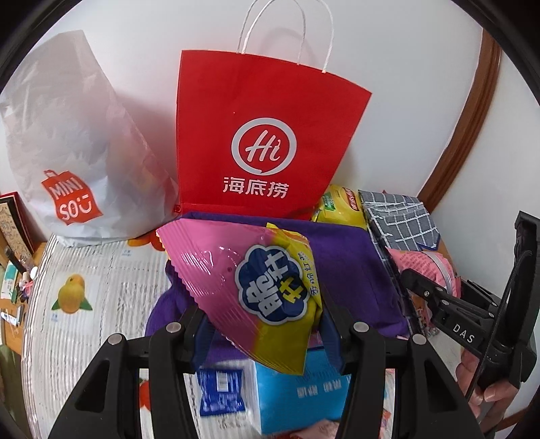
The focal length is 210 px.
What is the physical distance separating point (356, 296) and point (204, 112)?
34.0 cm

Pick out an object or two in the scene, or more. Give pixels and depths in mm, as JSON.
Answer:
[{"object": "white fruit-printed table cover", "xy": [101, 270], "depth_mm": 235}, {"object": "pink-and-yellow snack bag", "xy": [257, 287], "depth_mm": 89}, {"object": "red paper bag", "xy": [260, 135], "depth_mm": 234}]

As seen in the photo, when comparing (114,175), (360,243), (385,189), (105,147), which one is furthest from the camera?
(385,189)

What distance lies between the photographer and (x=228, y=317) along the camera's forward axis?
0.285ft

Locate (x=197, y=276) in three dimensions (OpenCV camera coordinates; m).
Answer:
(-0.031, 0.019, 0.090)

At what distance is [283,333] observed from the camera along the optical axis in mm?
86

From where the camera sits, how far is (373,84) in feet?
0.935

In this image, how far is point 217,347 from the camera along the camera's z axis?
0.628 feet

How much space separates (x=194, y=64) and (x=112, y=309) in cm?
31.0

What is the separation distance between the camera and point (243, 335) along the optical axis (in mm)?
86

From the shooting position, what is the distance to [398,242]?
0.388 m

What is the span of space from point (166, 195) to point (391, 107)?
479mm

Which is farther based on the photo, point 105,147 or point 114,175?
point 114,175

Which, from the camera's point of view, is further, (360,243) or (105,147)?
(360,243)

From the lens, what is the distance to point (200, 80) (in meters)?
0.166

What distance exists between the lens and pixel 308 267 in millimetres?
100

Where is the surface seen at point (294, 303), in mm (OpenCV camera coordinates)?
(13, 31, 90)

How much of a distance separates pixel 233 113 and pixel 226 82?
0.039 m
